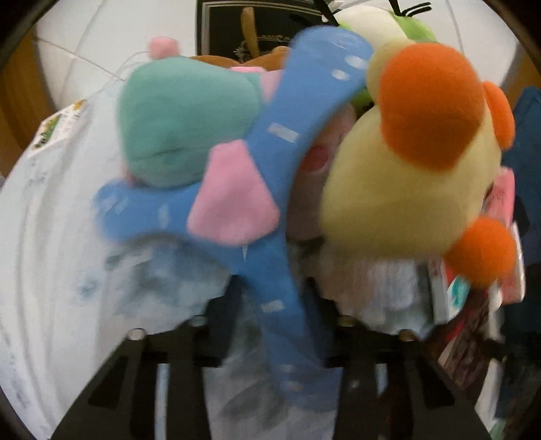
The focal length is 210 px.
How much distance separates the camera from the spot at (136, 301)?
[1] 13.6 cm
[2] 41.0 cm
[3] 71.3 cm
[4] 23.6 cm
1
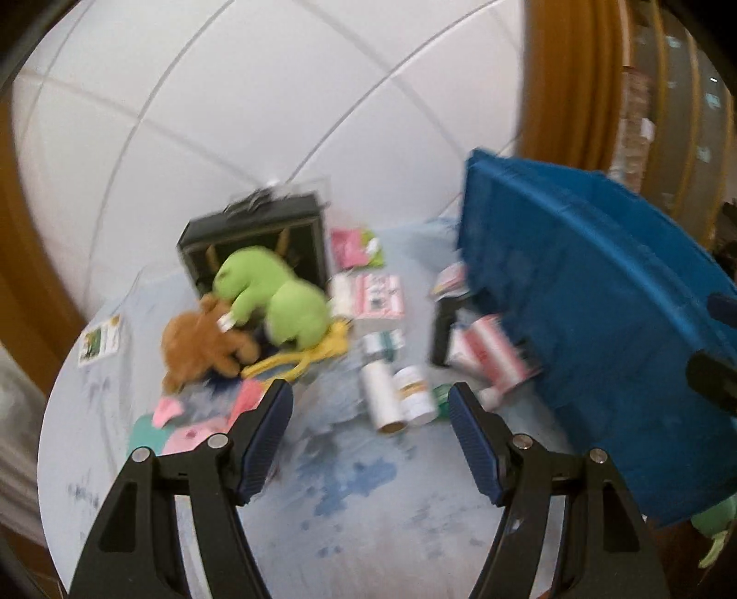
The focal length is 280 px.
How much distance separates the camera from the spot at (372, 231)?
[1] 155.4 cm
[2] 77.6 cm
2
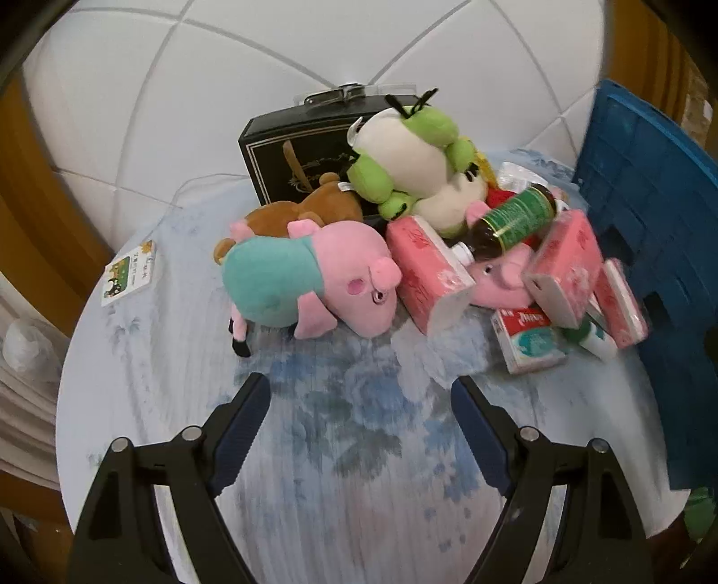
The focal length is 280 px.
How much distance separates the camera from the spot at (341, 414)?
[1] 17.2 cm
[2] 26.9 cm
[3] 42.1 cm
2
